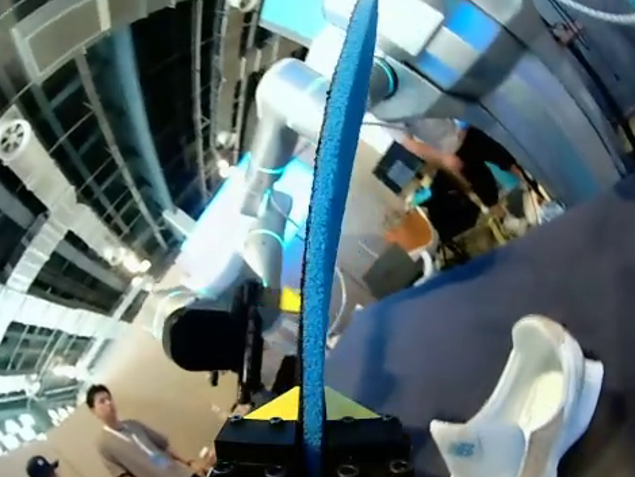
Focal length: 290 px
**what depth is point (x=377, y=334) at
No need to be exact.**
778 mm

**what depth is point (x=138, y=189) at
No need to be exact.**
4911 mm

**what depth is point (x=132, y=476) at
No need to be exact.**
966 mm

